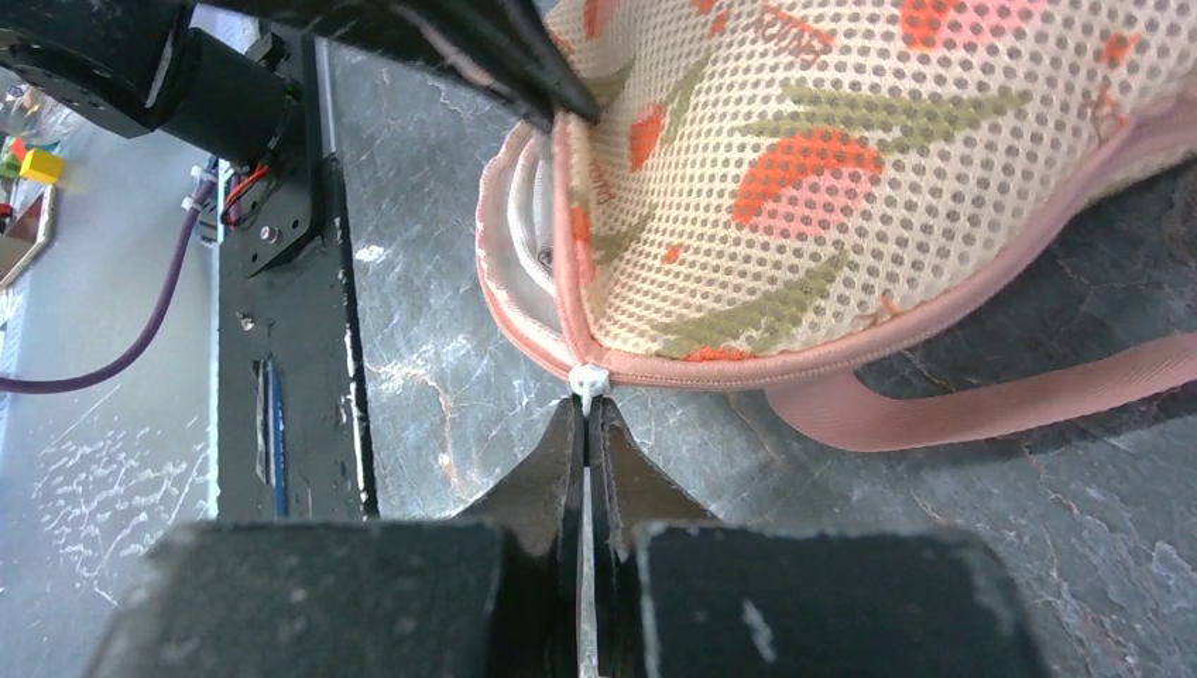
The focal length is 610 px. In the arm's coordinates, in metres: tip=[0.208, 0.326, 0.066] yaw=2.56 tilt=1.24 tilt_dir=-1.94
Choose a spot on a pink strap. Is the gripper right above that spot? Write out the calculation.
Pink strap: pixel (865, 423)
Going straight down, the gripper lands at: (685, 439)
Gap right in the image ~ 0.057 m
Gap up in the image ~ -0.001 m
Image right, in the arm's axes = (cos(yaw), sin(yaw)) = (cos(2.56), sin(2.56)) = (-0.836, 0.549)
Image up, in the arm's axes = (-sin(yaw), cos(yaw)) = (-0.549, -0.836)
Move = gap right * image right + gap up * image up = 0.057 * (-0.836, 0.549) + (-0.001) * (-0.549, -0.836) = (-0.047, 0.032) m
Goal = tip + move = (0.208, 0.326) + (-0.047, 0.032) = (0.161, 0.358) m
Length of the move = sqrt((-0.047)**2 + 0.032**2) = 0.057 m
Lined up (within 0.02 m)? 0.057 >= 0.02, so no
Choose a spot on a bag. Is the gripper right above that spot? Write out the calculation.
Bag: pixel (846, 154)
Going straight down, the gripper lands at: (685, 439)
Gap right in the image ~ 0.066 m
Gap up in the image ~ 0.041 m
Image right, in the arm's axes = (cos(yaw), sin(yaw)) = (cos(2.56), sin(2.56)) = (-0.836, 0.549)
Image up, in the arm's axes = (-sin(yaw), cos(yaw)) = (-0.549, -0.836)
Move = gap right * image right + gap up * image up = 0.066 * (-0.836, 0.549) + 0.041 * (-0.549, -0.836) = (-0.078, 0.002) m
Goal = tip + move = (0.208, 0.326) + (-0.078, 0.002) = (0.130, 0.328) m
Length of the move = sqrt((-0.078)**2 + 0.002**2) = 0.078 m
Lined up (within 0.02 m)? 0.078 >= 0.02, so no
